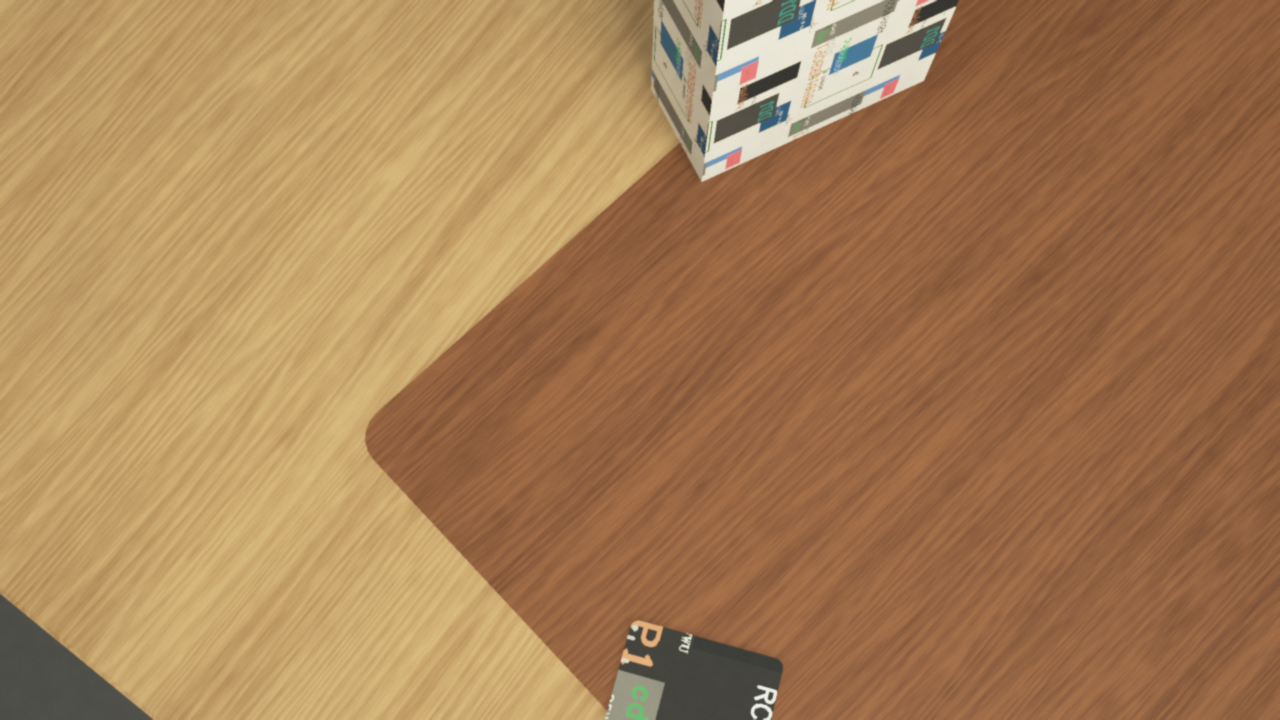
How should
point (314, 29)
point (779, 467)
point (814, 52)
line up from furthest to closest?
1. point (314, 29)
2. point (779, 467)
3. point (814, 52)

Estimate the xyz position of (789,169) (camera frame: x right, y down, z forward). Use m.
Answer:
(0.057, -0.072, 0.513)

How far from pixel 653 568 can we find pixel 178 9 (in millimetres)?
287

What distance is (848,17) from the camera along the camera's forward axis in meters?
0.438

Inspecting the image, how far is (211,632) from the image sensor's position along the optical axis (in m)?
0.464

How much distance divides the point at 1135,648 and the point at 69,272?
1.327ft

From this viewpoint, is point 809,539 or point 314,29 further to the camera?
point 314,29

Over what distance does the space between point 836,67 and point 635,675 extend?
221mm

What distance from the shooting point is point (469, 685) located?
0.459m

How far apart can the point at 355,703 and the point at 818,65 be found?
0.268 meters

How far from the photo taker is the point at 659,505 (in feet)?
1.564

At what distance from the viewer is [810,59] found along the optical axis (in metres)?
0.454

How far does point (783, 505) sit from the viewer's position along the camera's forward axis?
477mm

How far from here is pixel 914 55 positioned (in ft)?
1.624

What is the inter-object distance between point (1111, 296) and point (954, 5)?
123mm

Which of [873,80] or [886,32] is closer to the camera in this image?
[886,32]

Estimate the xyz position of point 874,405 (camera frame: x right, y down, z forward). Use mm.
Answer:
(85, 16, 488)

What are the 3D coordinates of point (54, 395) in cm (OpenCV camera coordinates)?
(-21.1, 1.3, 48.7)

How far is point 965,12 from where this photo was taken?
1.748 feet

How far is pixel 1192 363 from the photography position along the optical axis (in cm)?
49.3

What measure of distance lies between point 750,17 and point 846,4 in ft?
0.134

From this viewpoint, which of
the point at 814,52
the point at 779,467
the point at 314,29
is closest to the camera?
the point at 814,52

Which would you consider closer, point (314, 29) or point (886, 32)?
point (886, 32)
